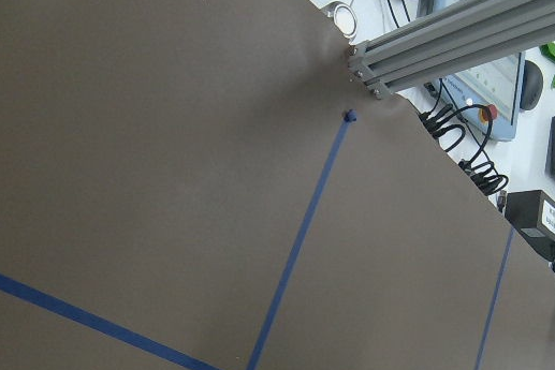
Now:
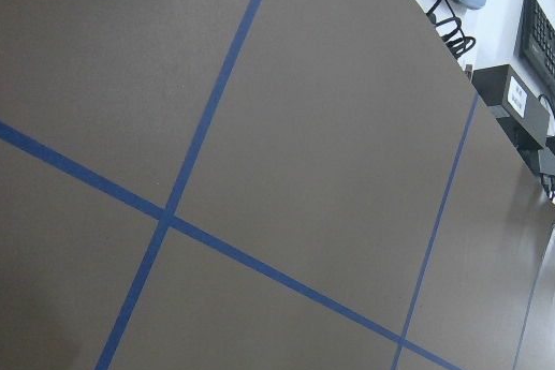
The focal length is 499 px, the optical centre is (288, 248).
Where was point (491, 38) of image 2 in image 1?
[522, 161]
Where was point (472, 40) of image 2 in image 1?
[506, 177]
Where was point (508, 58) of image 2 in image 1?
[539, 176]
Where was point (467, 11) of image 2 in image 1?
[498, 143]
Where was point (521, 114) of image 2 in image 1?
out of view
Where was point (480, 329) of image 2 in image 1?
out of view
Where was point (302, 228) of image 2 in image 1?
out of view
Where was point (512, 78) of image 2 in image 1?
[545, 202]
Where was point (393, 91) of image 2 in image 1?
[435, 241]
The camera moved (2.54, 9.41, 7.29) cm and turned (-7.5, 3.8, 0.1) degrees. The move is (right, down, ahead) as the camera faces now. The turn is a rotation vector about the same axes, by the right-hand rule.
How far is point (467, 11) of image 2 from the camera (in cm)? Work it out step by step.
Same point in image 1: (498, 143)
Lens distortion: small
Corrected for the turn = (498, 143) rotated by (7.5, -3.8, -0.1) degrees = (467, 76)
Parallax in y = 76 − 11 = 65 px
Pixels from centre = 76 − 248 = -172 px
Depth = (focal length × move down − pixels from centre × move ahead) / parallax = (499 × 9.41 − (-172) × 7.29) / 65 = (4695.59 − (-1253.88)) / 65 = 5949.47 / 65 = 91.5 cm
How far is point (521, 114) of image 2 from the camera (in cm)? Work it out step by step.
Same point in image 1: out of view, so can't triangulate
Estimated depth ≈ 96.7 cm
